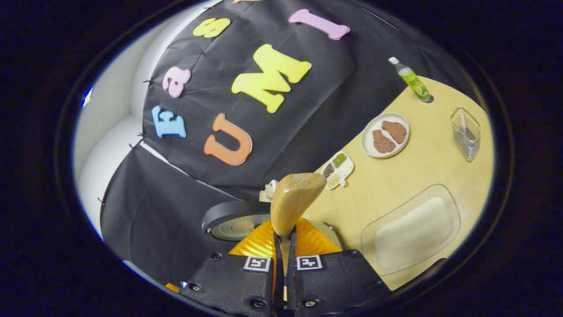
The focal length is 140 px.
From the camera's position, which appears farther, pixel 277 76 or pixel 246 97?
pixel 246 97

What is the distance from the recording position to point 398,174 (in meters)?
0.327

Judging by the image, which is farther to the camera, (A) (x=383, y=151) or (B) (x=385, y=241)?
(A) (x=383, y=151)

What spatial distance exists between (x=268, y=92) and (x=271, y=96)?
1.01 inches

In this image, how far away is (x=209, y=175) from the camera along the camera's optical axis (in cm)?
80.6

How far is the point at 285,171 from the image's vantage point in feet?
2.767

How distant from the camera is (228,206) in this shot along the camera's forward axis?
0.790 ft

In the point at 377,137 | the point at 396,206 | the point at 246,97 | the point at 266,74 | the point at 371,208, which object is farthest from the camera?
the point at 246,97

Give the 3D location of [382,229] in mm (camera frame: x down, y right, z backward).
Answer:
(218, 283, -273)

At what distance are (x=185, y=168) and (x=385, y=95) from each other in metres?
1.284

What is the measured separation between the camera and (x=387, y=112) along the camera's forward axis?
41.7cm

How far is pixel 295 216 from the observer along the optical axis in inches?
3.82

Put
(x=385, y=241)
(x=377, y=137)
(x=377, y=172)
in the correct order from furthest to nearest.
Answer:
(x=377, y=137) > (x=377, y=172) > (x=385, y=241)

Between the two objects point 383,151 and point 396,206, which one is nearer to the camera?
point 396,206

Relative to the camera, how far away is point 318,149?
76.0 cm

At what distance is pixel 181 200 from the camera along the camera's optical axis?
83.4 cm

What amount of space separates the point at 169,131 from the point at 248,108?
553 millimetres

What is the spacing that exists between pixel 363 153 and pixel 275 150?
46.8 centimetres

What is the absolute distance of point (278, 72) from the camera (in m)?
0.558

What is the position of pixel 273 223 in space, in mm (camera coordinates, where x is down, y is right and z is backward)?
(56, -7, -103)

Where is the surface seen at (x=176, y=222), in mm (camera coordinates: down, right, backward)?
(634, -963, -887)

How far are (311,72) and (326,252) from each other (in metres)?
0.725

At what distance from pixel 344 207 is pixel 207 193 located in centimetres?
83.5
